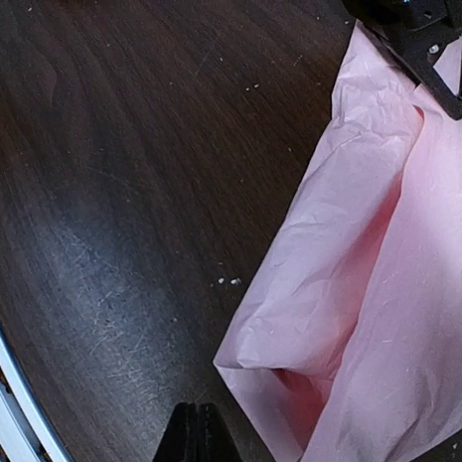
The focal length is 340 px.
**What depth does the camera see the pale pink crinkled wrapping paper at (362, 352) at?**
13.4 centimeters

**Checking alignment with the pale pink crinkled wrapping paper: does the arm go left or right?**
right

